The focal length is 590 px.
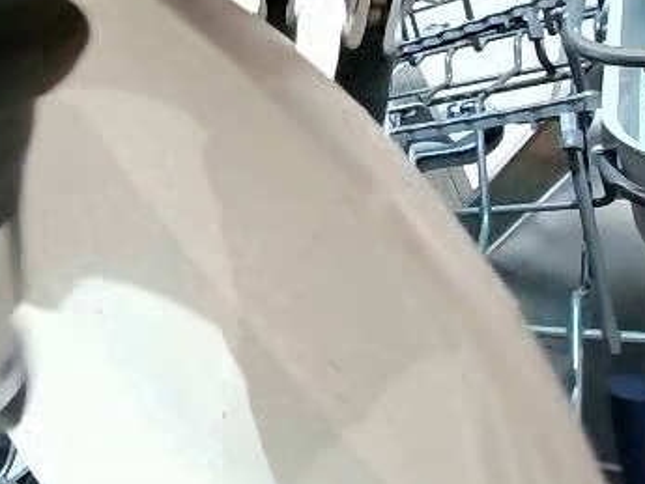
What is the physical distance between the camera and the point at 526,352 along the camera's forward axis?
0.104m

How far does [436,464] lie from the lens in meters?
0.112

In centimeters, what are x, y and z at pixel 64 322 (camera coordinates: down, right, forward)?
(2.0, -6.3, 13.8)

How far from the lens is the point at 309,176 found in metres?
0.093

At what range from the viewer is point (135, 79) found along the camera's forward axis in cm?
8.9

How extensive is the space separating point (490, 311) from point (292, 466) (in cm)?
6.2

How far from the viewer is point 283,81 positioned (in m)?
0.085

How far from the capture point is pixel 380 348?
0.361ft

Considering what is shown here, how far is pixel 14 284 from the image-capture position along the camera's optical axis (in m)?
0.118

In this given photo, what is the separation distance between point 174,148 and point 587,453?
0.270 feet

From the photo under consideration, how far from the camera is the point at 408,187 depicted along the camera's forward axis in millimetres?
95

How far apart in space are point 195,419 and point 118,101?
8.5 centimetres

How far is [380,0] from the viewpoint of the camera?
0.116 metres

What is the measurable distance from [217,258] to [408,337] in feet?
0.120

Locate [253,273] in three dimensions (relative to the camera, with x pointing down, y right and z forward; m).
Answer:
(0.006, -0.013, 0.112)

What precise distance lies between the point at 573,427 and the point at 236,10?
0.083 meters

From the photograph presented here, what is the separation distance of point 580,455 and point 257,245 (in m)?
0.060

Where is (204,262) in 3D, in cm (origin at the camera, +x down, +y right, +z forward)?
(0.4, -2.3, 11.5)
